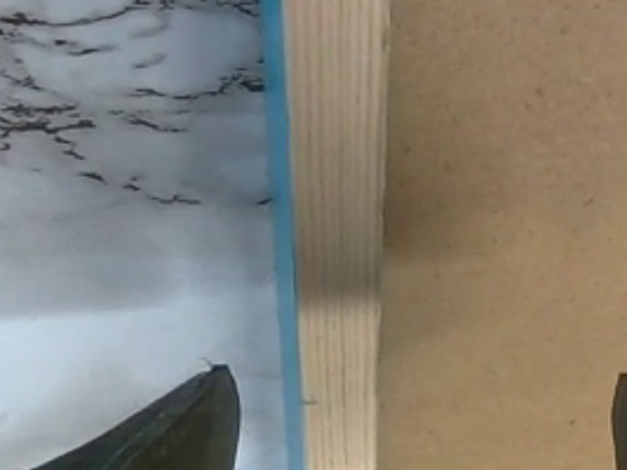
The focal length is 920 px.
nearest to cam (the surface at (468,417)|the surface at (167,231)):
The surface at (167,231).
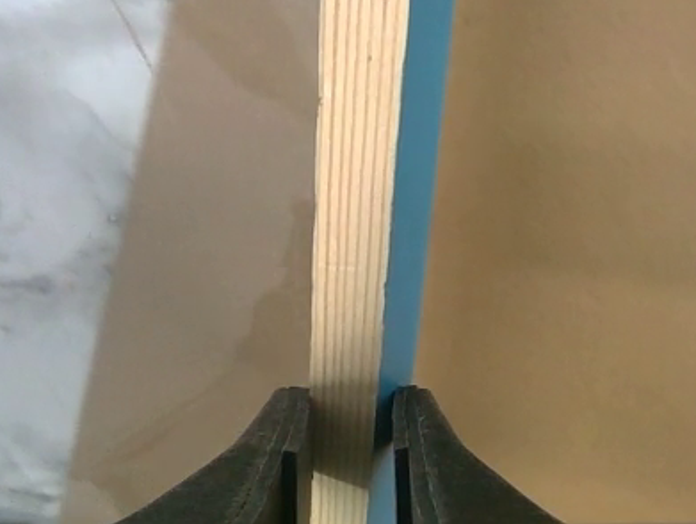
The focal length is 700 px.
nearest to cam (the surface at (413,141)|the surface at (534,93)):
The surface at (413,141).
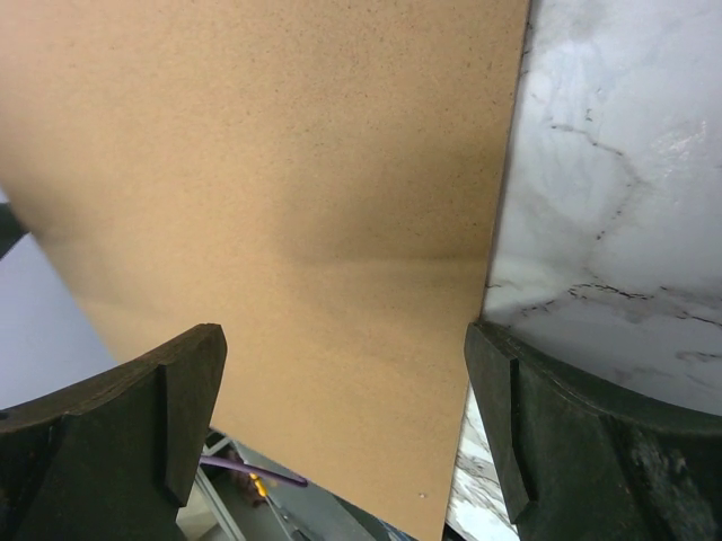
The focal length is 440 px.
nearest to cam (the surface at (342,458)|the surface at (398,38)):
The surface at (398,38).
